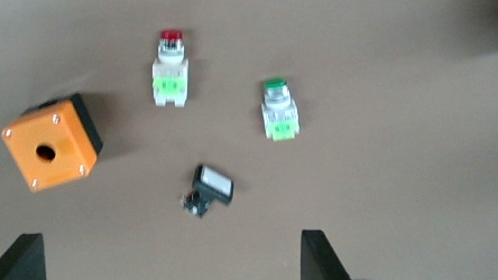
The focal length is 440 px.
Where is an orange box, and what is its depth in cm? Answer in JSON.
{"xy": [54, 142], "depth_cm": 45.8}
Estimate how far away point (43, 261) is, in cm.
15.1
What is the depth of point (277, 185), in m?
0.538
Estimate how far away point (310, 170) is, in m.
0.530
